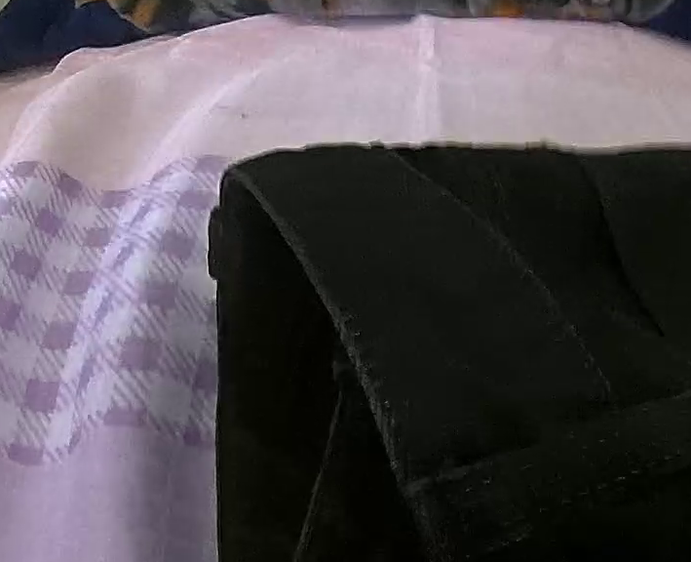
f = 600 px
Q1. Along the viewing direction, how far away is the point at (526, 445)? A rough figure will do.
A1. 3 inches from the camera.

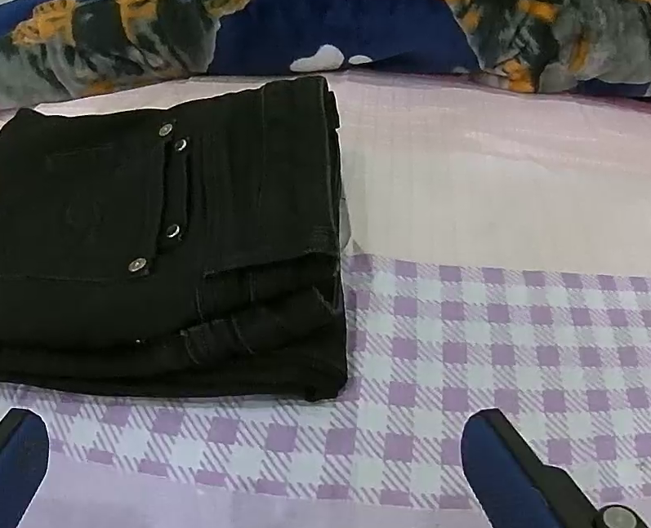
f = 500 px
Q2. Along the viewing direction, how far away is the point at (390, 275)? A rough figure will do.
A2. 11 inches from the camera.

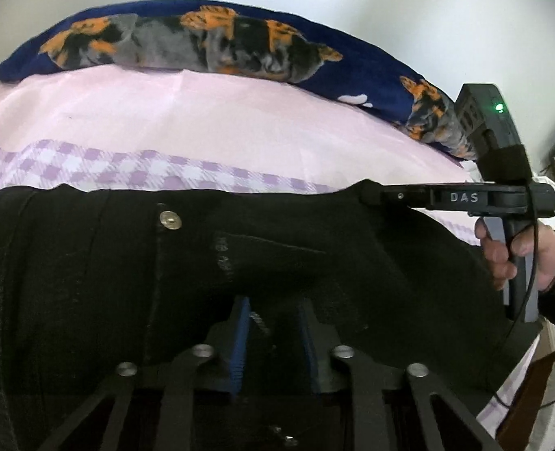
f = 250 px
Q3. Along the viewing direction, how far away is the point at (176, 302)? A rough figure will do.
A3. 4 inches from the camera.

